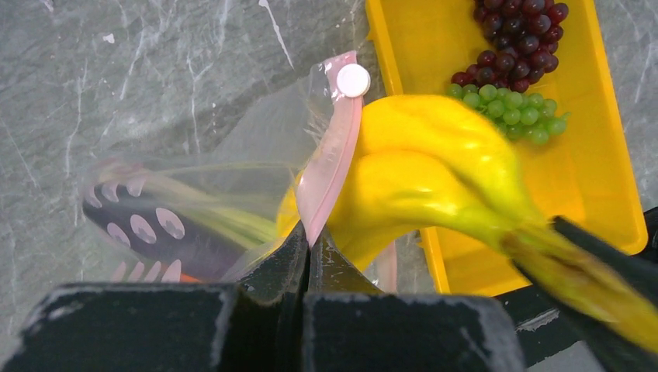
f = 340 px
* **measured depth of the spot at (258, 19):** 39 centimetres.
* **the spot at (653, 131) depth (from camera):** 44 centimetres.
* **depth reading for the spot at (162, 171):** 37 centimetres.
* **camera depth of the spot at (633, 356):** 9 centimetres.
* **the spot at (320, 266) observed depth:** 9 centimetres.
